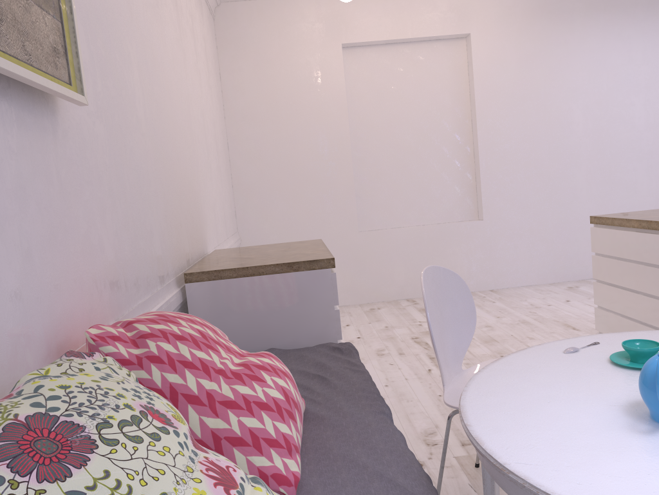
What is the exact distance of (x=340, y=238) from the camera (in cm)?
551

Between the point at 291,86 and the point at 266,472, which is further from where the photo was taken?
the point at 291,86

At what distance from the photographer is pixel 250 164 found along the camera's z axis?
5385 mm

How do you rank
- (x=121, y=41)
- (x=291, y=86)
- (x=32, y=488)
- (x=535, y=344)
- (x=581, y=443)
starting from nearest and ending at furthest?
(x=32, y=488)
(x=581, y=443)
(x=121, y=41)
(x=535, y=344)
(x=291, y=86)

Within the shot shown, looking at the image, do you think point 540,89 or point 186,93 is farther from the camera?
point 540,89

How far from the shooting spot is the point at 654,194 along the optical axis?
569 centimetres

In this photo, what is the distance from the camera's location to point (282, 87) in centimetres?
534

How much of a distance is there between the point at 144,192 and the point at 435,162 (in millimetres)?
3992

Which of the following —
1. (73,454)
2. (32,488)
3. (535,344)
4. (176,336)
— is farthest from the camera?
(535,344)

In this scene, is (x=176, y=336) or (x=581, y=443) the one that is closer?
(x=581, y=443)

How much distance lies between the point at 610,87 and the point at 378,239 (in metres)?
2.70

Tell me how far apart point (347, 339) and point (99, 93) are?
3.00m

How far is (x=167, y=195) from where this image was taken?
2482 mm

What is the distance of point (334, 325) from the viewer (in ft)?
8.27

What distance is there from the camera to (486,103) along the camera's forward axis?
5.48 meters

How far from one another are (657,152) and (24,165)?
19.6ft

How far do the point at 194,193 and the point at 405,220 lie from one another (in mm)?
2909

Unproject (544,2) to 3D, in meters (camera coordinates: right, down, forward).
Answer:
(2.05, -2.32, 5.43)

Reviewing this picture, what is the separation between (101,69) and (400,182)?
4144mm

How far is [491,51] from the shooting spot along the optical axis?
17.9ft

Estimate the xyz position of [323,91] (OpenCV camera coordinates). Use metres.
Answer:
(-0.06, -1.46, 5.37)

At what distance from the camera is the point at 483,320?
4522 millimetres

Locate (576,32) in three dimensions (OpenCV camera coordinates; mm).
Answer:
(2377, -2061, 5481)
